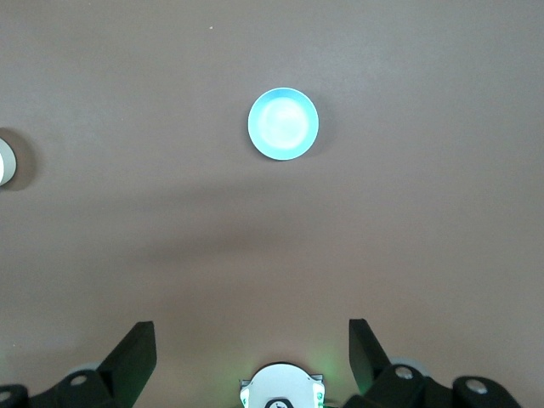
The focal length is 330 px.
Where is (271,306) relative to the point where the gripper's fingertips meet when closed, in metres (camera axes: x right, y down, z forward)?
(0.005, 0.154, 0.532)

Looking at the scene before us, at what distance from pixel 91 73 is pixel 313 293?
0.596m

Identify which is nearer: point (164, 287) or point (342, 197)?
point (342, 197)

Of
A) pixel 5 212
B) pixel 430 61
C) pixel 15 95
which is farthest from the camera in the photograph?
pixel 5 212

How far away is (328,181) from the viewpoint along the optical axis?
623mm

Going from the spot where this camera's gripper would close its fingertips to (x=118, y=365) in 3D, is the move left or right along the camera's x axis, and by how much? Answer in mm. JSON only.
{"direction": "left", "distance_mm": 44}

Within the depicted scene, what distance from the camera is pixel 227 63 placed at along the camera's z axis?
1.883 feet

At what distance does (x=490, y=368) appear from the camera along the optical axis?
717mm

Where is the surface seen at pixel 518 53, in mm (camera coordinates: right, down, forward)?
(414, -256, 552)

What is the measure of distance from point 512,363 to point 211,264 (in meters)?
0.689

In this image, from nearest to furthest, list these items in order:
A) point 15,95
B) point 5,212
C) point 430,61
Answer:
point 430,61 → point 15,95 → point 5,212

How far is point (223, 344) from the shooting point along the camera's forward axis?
723mm

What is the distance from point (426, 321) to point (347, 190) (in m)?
0.337

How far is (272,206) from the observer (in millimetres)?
640

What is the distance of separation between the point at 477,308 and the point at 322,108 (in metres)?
0.525

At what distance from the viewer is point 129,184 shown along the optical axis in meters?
0.638

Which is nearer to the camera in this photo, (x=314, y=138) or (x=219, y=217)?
(x=314, y=138)

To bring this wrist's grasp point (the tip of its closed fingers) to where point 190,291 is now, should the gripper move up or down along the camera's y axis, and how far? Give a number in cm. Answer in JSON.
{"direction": "down", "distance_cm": 12.1}

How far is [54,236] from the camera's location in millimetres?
672

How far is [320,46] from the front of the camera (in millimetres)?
561

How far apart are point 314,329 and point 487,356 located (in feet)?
1.260

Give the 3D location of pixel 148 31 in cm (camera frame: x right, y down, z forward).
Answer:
(-21.8, -30.0, 56.5)

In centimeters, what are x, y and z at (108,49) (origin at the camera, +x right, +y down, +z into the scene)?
(-29.2, -27.4, 57.4)

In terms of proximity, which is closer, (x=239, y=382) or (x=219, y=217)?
(x=219, y=217)

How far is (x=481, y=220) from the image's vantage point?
0.631m

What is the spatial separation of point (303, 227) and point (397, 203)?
0.185m

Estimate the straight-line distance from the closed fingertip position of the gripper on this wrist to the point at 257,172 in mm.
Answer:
477
